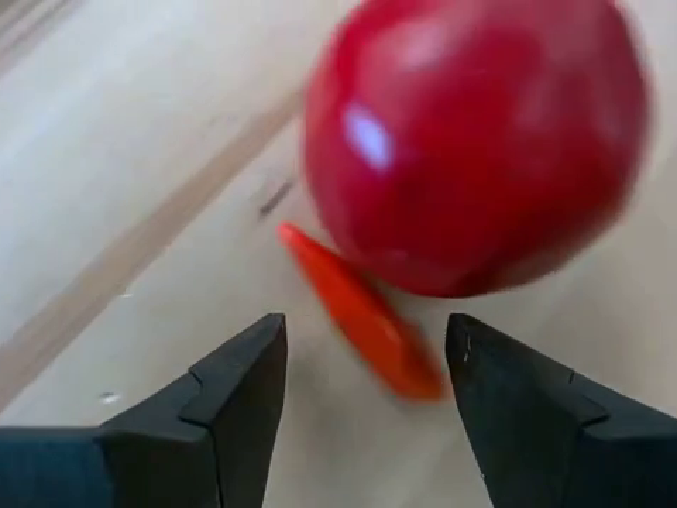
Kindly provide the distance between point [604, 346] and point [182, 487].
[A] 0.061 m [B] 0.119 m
B

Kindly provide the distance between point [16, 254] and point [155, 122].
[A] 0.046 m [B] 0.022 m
A

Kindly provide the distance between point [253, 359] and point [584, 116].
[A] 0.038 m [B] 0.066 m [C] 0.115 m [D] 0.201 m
B

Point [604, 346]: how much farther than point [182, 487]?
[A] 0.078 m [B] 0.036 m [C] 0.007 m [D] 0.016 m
A

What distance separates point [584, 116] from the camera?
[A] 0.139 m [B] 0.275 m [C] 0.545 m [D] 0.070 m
D

